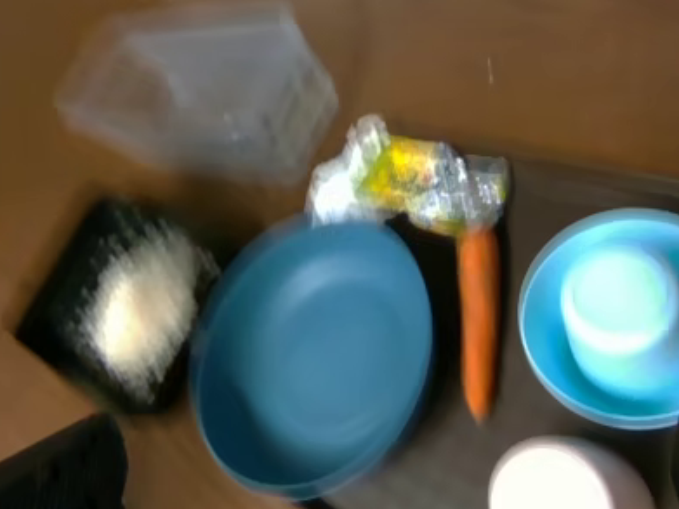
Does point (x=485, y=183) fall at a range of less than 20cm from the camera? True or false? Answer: False
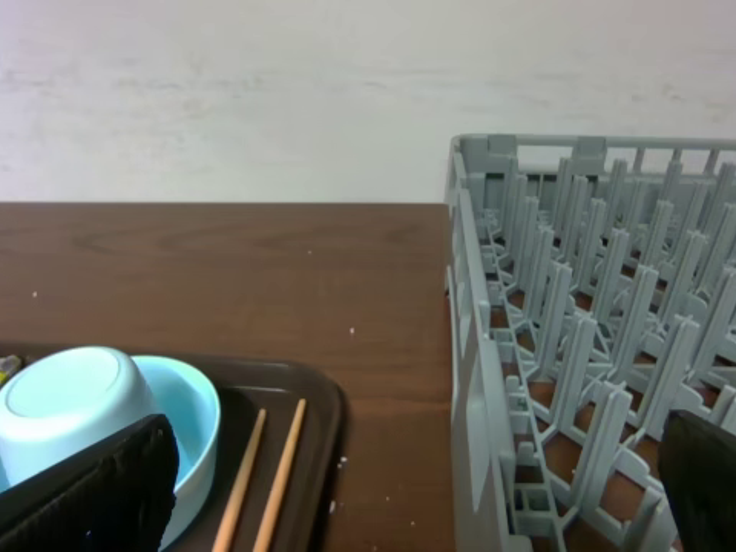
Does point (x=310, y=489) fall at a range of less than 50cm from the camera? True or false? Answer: True
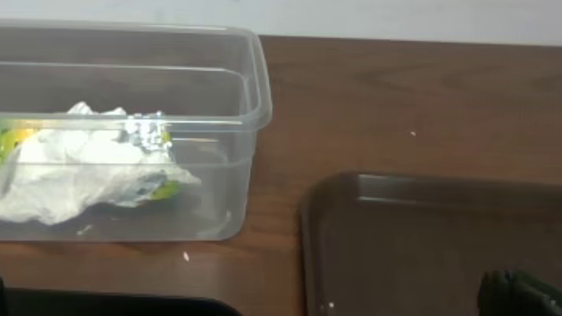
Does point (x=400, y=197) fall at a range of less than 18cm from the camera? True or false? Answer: False
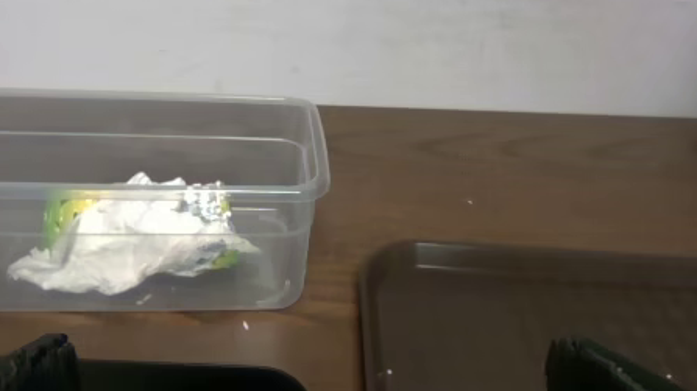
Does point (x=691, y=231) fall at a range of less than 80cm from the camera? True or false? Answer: True
